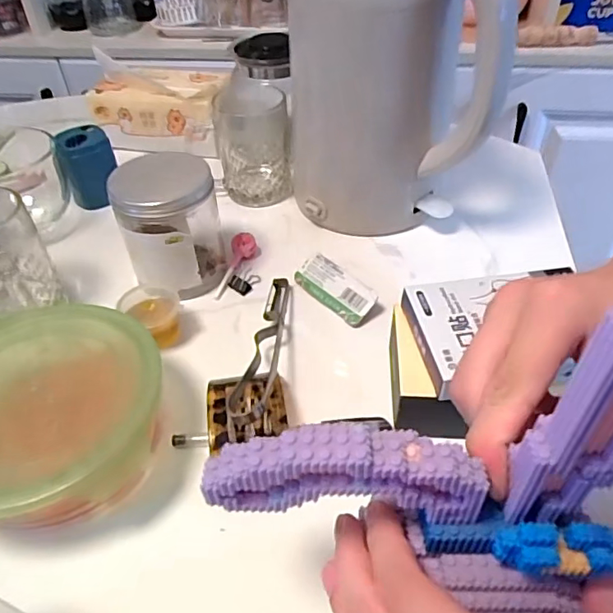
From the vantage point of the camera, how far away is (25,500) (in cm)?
26.5

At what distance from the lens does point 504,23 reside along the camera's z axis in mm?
387

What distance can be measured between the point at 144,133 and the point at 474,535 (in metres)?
0.578

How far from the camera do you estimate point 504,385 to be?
0.212m

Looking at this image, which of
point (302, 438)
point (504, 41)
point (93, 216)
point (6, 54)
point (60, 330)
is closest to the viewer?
point (302, 438)

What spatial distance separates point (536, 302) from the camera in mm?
217

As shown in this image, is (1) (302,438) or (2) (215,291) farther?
(2) (215,291)

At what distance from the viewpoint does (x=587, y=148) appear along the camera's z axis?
0.821 m

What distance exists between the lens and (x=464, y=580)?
21.3 centimetres

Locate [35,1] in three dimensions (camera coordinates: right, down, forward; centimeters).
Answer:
(-46.8, -52.7, 90.2)

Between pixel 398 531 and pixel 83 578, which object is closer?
pixel 398 531

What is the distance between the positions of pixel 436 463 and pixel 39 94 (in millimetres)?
979

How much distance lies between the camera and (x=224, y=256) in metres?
0.494

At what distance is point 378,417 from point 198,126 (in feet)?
1.361

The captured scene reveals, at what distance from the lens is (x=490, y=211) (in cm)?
52.9

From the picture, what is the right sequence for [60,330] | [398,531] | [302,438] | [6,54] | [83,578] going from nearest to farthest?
[302,438] < [398,531] < [83,578] < [60,330] < [6,54]

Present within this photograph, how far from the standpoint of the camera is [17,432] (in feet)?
0.970

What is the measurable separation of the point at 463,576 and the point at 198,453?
0.189 metres

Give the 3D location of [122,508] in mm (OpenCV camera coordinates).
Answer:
(-113, 123, 319)

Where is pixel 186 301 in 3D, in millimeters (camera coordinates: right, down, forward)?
(-104, -5, 453)

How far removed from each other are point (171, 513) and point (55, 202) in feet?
1.233

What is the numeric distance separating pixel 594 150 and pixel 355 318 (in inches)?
24.68

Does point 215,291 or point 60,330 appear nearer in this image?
point 60,330
